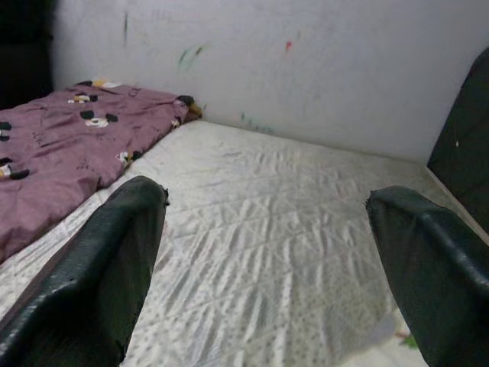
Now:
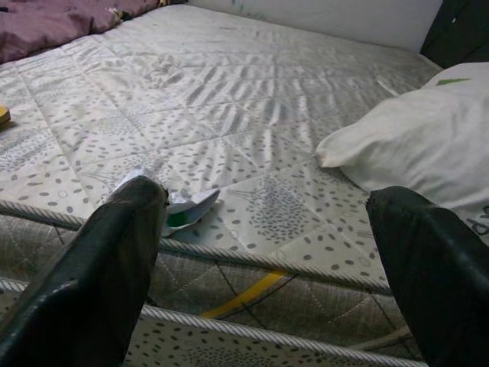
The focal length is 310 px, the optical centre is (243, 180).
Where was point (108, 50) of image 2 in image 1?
hidden
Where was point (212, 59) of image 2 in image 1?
[206, 218]
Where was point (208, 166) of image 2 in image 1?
out of view
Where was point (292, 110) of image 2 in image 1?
[274, 304]
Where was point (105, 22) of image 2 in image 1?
[113, 174]
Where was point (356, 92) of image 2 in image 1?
[350, 254]
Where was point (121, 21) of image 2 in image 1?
[131, 162]
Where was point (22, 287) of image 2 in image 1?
out of view
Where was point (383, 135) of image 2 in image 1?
out of view
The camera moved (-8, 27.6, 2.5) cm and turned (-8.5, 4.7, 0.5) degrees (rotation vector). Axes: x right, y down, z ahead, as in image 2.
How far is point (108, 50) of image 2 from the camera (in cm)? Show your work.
In image 1: hidden, so can't triangulate
Estimated depth ≈ 69.0 cm
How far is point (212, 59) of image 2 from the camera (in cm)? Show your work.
In image 1: (206, 218)
Lens distortion: small
With the camera's turn undone = (206, 218) rotated by (8.5, -4.7, -0.5) degrees = (180, 172)
Parallax in y = 172 - 59 = 113 px
Pixels from centre = 172 - 180 = -8 px
Depth = (focal length · move down - pixels from centre · move ahead) / parallax = (310 · 27.6 - (-8) · 2.5) / 113 = (8556 - (-20)) / 113 = 8576 / 113 = 75.9 cm
